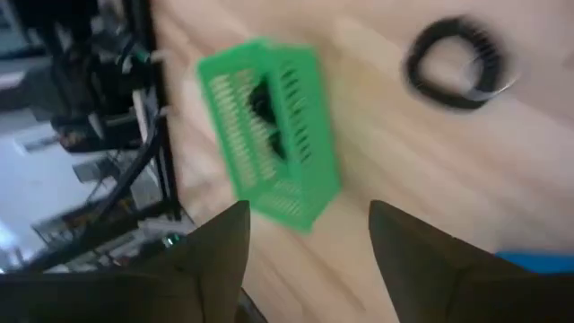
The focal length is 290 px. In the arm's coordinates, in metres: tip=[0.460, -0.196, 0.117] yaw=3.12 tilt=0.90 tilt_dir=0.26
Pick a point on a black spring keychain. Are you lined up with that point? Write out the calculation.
Black spring keychain: at (451, 27)
Going straight down, the gripper lands at: (454, 125)
Gap right in the picture ≈ -0.015 m
Gap up in the picture ≈ 0.053 m
Picture right, in the arm's axes = (cos(yaw), sin(yaw)) = (cos(3.12), sin(3.12)) = (-1.000, 0.022)
Picture up, in the arm's axes = (-sin(yaw), cos(yaw)) = (-0.022, -1.000)
Move = gap right × picture right + gap up × picture up = -0.015 × (-1.000, 0.022) + 0.053 × (-0.022, -1.000) = (0.014, -0.053) m
Target = tip + move = (0.460, -0.196) + (0.014, -0.053) = (0.474, -0.249) m
Length of the move = √(0.014² + (-0.053)²) = 0.055 m
Lined up (within 0.02 m)? 0.055 ≥ 0.02, so no
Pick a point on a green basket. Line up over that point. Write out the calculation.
Green basket: at (288, 185)
Going straight down, the gripper lands at: (454, 125)
Gap right in the picture ≈ -0.133 m
Gap up in the picture ≈ -0.115 m
Picture right, in the arm's axes = (cos(yaw), sin(yaw)) = (cos(3.12), sin(3.12)) = (-1.000, 0.022)
Picture up, in the arm's axes = (-sin(yaw), cos(yaw)) = (-0.022, -1.000)
Move = gap right × picture right + gap up × picture up = -0.133 × (-1.000, 0.022) + (-0.115) × (-0.022, -1.000) = (0.136, 0.112) m
Target = tip + move = (0.460, -0.196) + (0.136, 0.112) = (0.596, -0.084) m
Length of the move = √(0.136² + 0.112²) = 0.176 m
Lined up already (within 0.02 m)? 0.176 ≥ 0.02, so no
